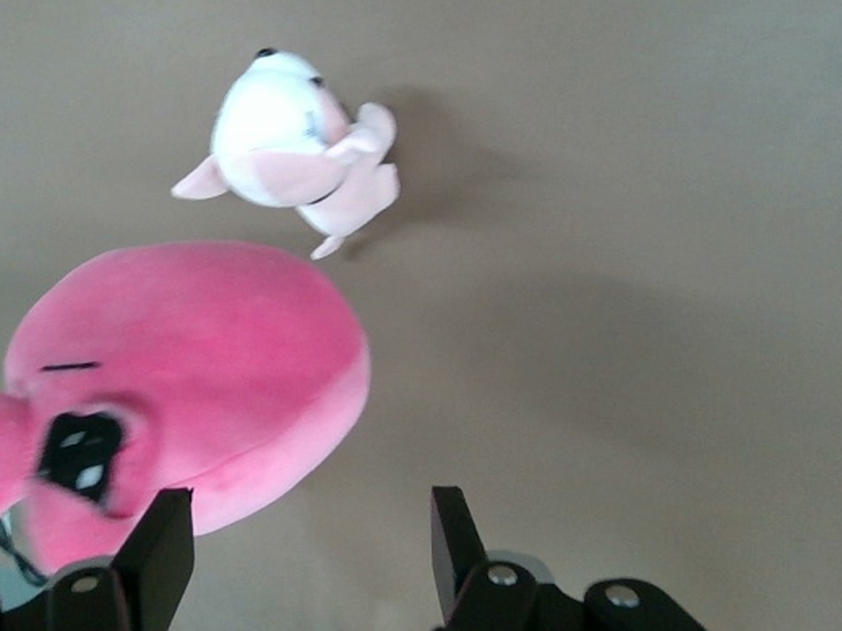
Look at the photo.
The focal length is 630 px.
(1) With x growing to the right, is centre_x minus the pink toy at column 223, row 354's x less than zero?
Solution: no
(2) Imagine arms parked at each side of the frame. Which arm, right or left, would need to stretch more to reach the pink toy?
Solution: right
